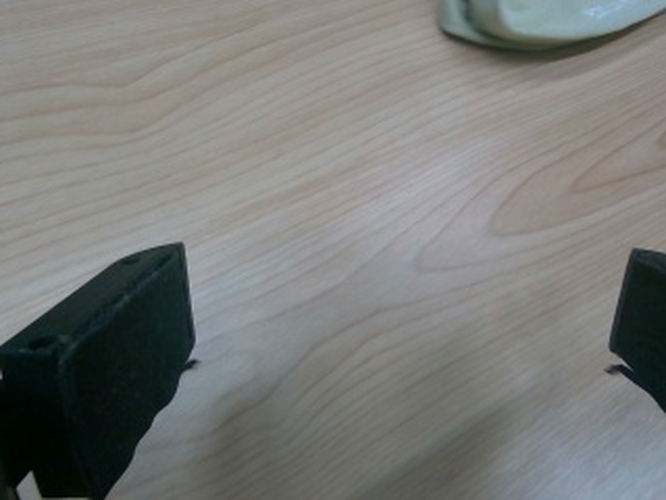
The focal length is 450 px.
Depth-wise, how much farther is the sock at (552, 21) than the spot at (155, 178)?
Looks like 4.2 centimetres.

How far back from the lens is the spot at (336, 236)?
Around 14.1 centimetres.

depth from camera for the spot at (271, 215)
Estimated at 14.5 centimetres.

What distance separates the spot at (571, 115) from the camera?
17.5 centimetres.

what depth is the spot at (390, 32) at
That's 19.9 centimetres.

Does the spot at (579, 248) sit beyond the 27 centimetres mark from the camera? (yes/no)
no

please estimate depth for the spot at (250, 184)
That's 15.1 centimetres.

